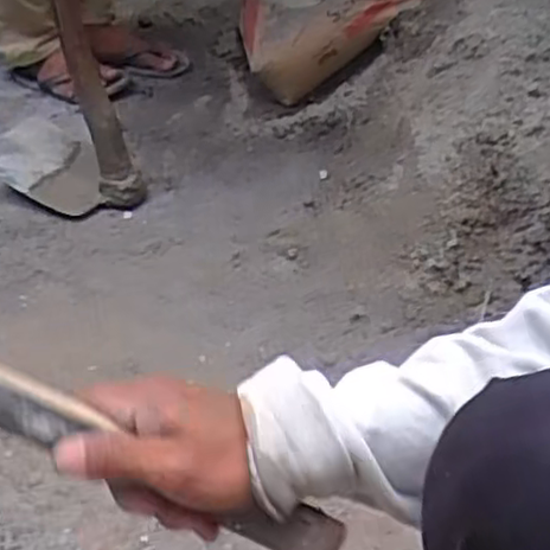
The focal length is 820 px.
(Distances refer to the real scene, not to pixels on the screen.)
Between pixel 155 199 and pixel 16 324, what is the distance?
32.7 centimetres

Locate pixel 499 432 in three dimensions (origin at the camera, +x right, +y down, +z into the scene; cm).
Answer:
(8.1, 5.7, 30.7)

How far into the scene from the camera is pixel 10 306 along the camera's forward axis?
103.5cm

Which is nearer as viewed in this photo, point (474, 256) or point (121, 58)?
point (474, 256)

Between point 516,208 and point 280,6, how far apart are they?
0.576 metres

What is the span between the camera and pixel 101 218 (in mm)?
1191

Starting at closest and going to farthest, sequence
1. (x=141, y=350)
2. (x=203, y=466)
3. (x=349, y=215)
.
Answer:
1. (x=203, y=466)
2. (x=141, y=350)
3. (x=349, y=215)

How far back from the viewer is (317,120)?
1368 mm

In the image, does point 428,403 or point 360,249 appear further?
point 360,249

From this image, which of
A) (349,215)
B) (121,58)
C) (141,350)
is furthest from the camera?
(121,58)

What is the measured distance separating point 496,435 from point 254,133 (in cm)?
110.4

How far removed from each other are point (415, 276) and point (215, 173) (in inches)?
16.67

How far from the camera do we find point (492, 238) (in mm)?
1004

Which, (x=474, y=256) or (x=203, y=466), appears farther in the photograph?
(x=474, y=256)

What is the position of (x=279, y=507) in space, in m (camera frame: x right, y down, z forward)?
(0.002, 0.118, 0.419)

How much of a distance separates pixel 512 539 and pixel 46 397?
0.239m

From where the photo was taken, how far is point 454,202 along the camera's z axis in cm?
102.5

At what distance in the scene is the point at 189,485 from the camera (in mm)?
402

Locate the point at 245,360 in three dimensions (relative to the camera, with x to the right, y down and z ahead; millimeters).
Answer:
(-34, 99, 944)

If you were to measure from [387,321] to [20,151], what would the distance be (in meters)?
0.665

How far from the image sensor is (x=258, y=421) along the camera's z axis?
40.6 centimetres

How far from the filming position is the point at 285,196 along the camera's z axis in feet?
4.038

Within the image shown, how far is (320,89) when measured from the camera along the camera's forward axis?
4.572 feet
